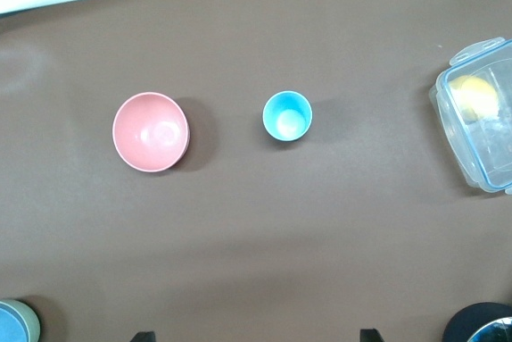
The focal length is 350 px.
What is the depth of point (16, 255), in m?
0.685
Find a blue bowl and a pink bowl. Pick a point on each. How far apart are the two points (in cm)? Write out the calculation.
Blue bowl: at (286, 113), depth ≈ 60.3 cm
Pink bowl: at (150, 130), depth ≈ 62.4 cm
Offset in the image plane ≈ 24.8 cm
Depth offset = 62.4 − 60.3 = 2.1 cm
Distance = √(offset in the image plane² + depth offset²) = √(24.8² + 2.1²) = 24.9 cm
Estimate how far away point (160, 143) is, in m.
0.628
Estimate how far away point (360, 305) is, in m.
0.626
